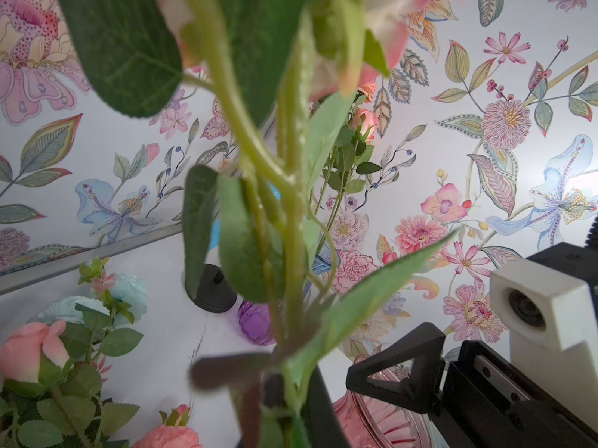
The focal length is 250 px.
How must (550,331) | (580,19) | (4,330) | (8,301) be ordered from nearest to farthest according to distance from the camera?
(550,331) → (4,330) → (8,301) → (580,19)

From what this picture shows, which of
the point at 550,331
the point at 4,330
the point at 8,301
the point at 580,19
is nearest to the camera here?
the point at 550,331

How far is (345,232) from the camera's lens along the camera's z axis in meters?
0.676

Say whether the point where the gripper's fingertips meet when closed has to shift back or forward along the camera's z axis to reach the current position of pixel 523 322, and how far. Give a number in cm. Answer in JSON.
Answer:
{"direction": "forward", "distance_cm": 3.8}

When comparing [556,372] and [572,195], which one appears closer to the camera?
[556,372]

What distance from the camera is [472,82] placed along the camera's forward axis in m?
0.547

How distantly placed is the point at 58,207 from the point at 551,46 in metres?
0.902

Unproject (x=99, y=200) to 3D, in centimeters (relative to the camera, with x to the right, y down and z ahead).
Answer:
(-30.9, -3.4, 38.1)

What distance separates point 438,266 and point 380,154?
0.298m

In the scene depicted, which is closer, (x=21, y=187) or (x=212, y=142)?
(x=21, y=187)

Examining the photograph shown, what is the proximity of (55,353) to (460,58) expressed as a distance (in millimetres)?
799

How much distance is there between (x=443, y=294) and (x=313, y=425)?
692mm

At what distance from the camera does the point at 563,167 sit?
0.536 meters

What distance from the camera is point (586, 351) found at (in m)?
0.118

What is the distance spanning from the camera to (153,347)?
369mm

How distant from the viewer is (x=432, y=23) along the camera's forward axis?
0.545 m

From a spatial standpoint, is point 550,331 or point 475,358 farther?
point 475,358

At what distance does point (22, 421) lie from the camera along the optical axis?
212 millimetres

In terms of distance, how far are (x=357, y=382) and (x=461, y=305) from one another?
57.7 centimetres

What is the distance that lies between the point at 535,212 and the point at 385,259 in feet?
1.084

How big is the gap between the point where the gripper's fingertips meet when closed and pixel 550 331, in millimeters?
119

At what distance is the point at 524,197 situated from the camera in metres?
0.562

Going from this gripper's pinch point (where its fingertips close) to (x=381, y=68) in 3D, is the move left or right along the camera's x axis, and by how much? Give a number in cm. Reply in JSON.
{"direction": "right", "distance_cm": 2.7}

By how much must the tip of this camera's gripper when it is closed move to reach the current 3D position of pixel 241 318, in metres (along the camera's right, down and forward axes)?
(-0.112, 0.125, 0.401)

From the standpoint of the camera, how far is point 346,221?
2.198ft

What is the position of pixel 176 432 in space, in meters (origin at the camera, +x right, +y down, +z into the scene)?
(-0.127, 0.202, 0.262)

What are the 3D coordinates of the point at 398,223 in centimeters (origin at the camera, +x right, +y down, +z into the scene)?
(25.1, -0.3, 63.8)
